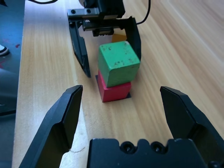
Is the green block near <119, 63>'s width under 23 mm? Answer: no
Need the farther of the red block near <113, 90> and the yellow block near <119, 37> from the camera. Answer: the yellow block
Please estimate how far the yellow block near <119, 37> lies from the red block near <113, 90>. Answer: 117 mm
